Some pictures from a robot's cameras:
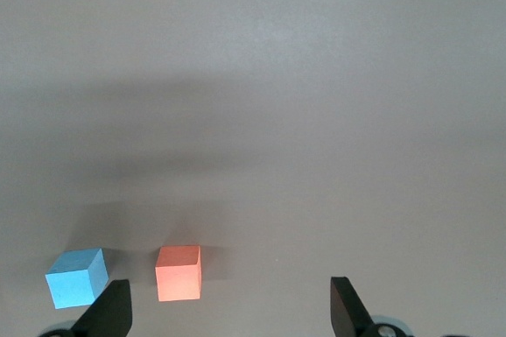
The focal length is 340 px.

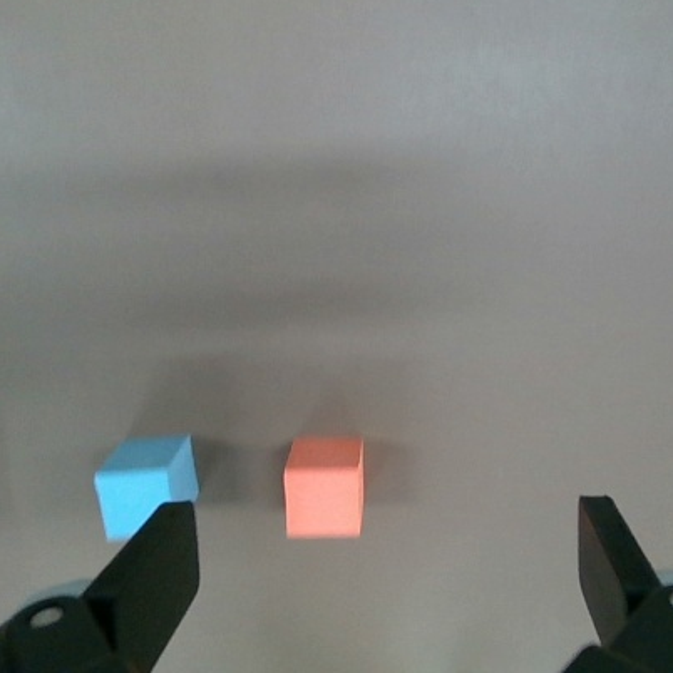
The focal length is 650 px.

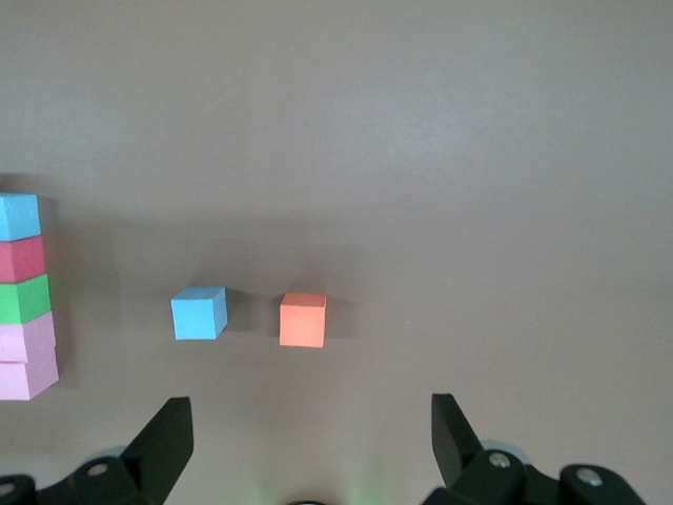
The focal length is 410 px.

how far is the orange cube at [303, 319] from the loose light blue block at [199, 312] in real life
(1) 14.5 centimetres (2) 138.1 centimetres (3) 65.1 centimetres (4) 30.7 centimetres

(1) 14.5 centimetres

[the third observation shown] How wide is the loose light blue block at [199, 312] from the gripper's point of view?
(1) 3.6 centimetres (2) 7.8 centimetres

(2) 7.8 centimetres

